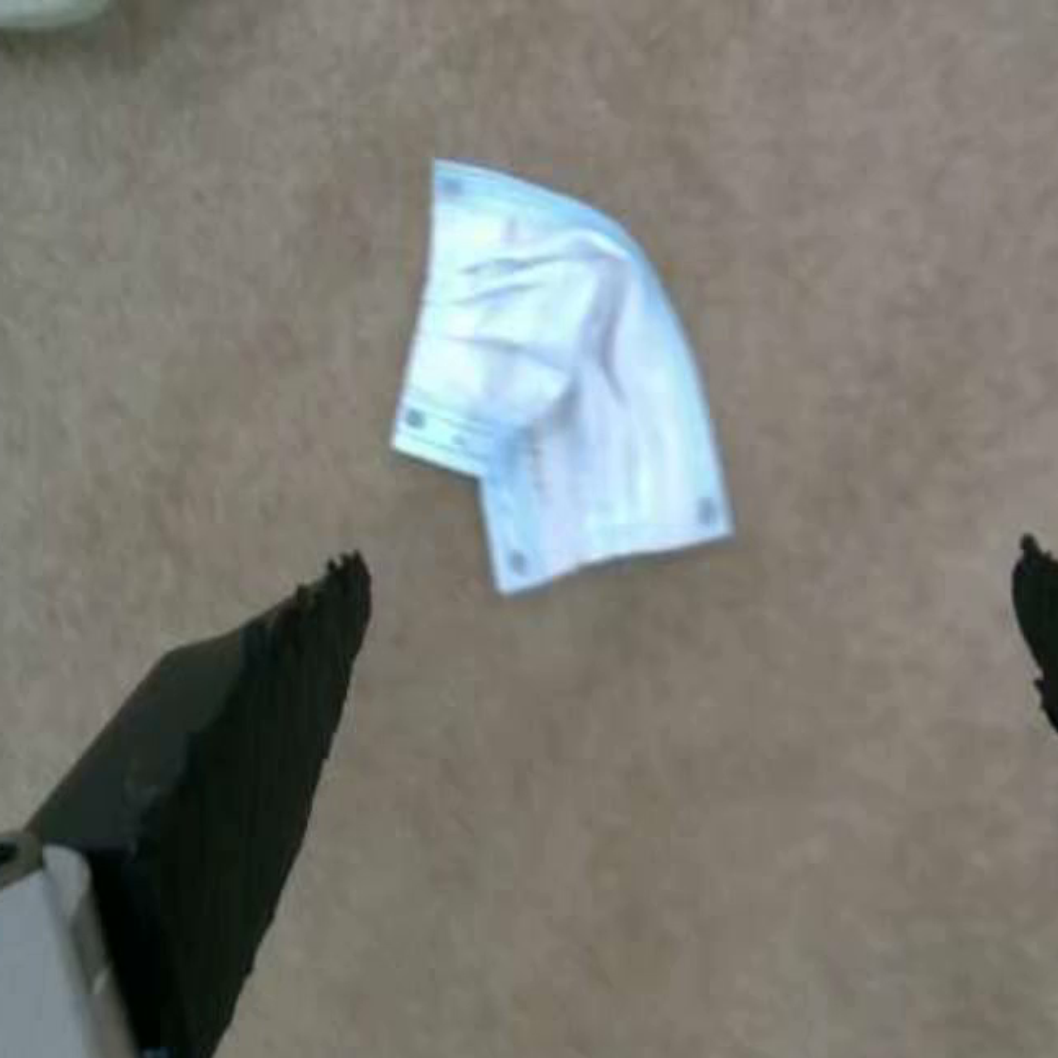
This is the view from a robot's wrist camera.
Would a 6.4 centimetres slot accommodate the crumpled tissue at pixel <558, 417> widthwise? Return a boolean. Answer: false
